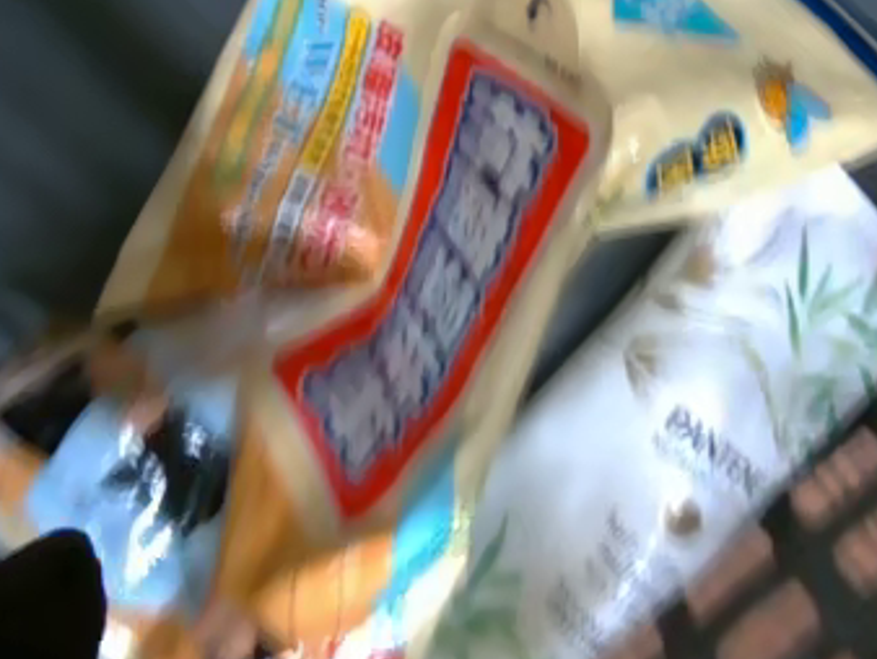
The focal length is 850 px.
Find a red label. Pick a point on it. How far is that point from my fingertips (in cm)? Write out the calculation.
Where the fingertips would meet: at (511, 578), depth: about 9.5 cm
Red label: at (374, 377), depth: about 17.2 cm
Ahead = object depth - fingertip depth = 17.2 - 9.5 = 7.7 cm
Right of the fingertips: about -2.8 cm
Down from the fingertips: about -1.4 cm
Distance = sqrt(ahead^2 + right^2 + down^2) = sqrt(7.7^2 + (-2.8)^2 + (-1.4)^2) = 8.3 cm
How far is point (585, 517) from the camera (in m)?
0.198
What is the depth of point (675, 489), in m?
0.191
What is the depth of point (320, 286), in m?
0.185
